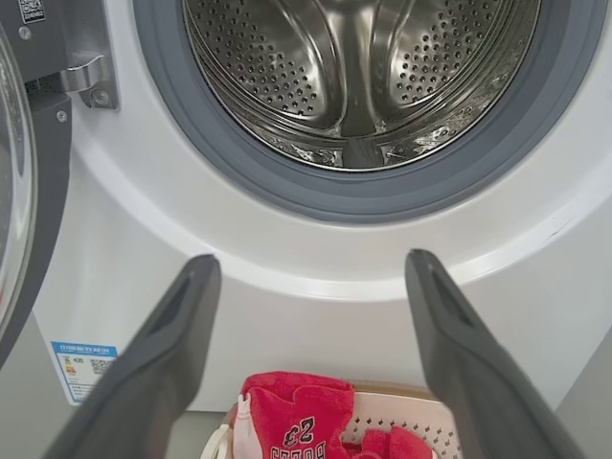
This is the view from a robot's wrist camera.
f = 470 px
* **direct distance point (348, 310)–point (371, 194) (centimeters):** 13
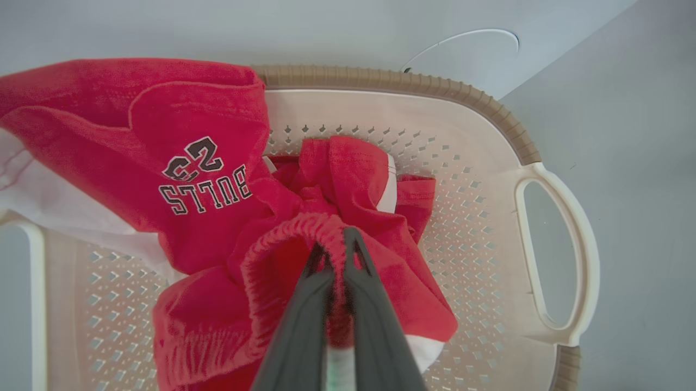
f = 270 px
* **direct distance point (614, 326)–point (384, 106) (centimeters):** 50
